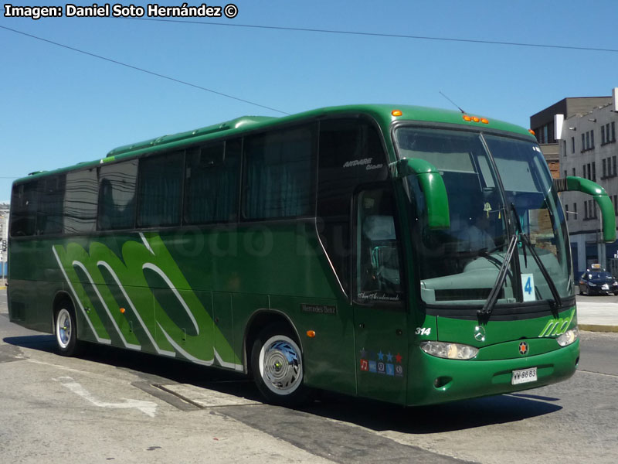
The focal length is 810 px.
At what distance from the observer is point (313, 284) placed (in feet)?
29.1

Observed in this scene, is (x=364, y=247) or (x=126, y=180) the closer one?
(x=364, y=247)

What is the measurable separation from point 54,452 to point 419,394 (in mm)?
3304

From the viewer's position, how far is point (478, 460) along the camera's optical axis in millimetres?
6754

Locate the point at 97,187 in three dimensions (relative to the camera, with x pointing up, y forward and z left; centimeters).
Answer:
(75, 1375, 358)

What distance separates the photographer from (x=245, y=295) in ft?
32.7

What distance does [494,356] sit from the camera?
7895 millimetres

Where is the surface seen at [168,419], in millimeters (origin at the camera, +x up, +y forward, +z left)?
(-1956, 8469, 1464)

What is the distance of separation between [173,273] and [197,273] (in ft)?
2.18

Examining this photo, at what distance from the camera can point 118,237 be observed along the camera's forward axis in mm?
12867

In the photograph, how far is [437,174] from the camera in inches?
285

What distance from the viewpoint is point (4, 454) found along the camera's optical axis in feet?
22.2

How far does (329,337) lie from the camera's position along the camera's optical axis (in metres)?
8.70

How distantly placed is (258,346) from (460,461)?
3638 millimetres

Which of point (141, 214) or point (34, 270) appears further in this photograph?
point (34, 270)

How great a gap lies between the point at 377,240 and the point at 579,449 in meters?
2.68

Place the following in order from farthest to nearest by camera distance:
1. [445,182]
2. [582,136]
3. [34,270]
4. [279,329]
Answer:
[582,136]
[34,270]
[279,329]
[445,182]

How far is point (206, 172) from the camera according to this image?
35.8 feet

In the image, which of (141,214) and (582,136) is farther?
(582,136)

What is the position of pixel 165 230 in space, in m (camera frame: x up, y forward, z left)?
(0.03, 11.55, 2.04)

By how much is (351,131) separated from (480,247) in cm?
184

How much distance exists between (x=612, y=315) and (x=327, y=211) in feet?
59.3

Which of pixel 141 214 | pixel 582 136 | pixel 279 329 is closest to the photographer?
pixel 279 329
